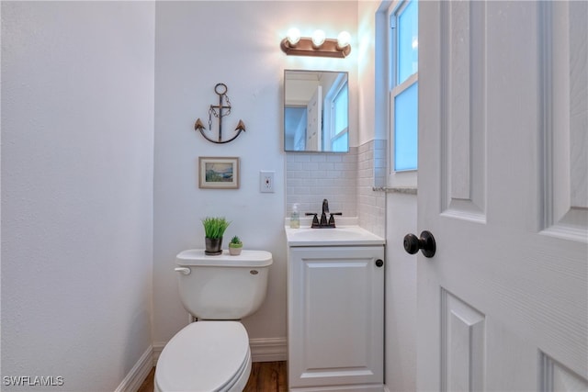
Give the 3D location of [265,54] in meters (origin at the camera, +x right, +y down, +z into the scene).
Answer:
(-0.18, -0.90, 1.65)

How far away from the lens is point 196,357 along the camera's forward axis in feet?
3.29

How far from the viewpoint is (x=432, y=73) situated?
1.98ft

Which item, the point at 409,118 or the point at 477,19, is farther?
the point at 409,118

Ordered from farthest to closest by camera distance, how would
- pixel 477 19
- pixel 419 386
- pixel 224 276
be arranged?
pixel 224 276 → pixel 419 386 → pixel 477 19

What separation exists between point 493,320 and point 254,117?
59.9 inches

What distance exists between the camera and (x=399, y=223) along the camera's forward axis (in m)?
1.14

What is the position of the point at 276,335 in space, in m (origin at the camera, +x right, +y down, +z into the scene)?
(-0.11, 0.89, 1.65)

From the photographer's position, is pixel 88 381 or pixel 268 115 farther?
pixel 268 115

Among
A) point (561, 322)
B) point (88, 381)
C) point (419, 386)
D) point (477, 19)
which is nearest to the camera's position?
point (561, 322)

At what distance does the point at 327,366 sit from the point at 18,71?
1601 mm

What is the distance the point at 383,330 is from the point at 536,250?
1.09 m

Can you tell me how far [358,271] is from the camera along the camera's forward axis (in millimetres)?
1266

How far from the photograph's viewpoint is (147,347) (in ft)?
5.01

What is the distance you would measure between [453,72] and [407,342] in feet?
3.34

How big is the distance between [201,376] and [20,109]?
1003mm

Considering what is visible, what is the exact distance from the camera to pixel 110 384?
1146 mm

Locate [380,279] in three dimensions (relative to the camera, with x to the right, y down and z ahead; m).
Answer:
(0.42, 0.41, 1.27)

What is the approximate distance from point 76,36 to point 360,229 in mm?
1584

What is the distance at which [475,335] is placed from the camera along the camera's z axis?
48 centimetres

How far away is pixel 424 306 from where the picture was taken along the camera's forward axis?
25.4 inches

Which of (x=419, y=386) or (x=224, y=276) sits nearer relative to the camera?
(x=419, y=386)

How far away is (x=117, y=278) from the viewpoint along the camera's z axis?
47.3 inches
